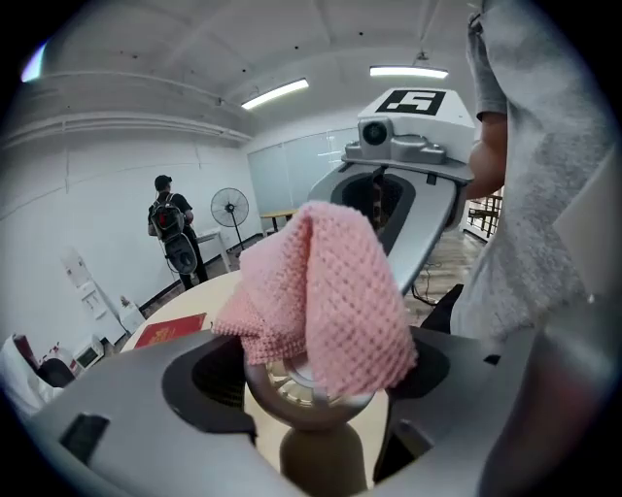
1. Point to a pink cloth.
(326, 290)
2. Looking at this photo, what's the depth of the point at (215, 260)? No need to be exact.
About 2.9 m.
